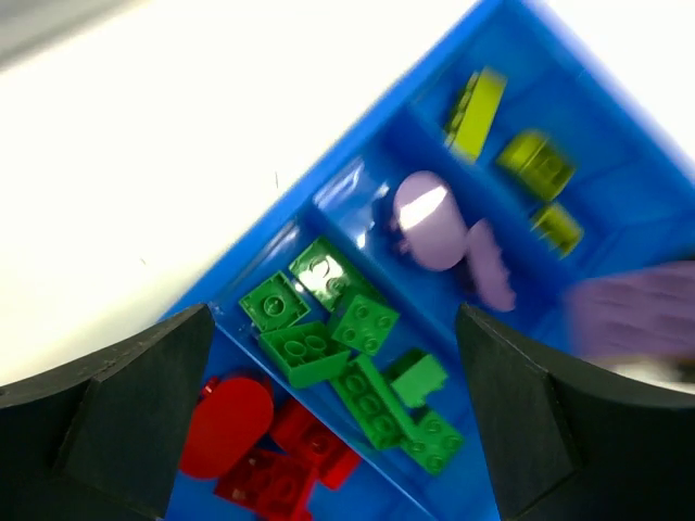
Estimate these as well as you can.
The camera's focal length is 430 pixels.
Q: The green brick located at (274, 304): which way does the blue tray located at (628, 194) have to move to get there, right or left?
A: left
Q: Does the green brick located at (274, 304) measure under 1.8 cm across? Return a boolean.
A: false
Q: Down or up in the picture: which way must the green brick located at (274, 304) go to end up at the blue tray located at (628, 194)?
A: up
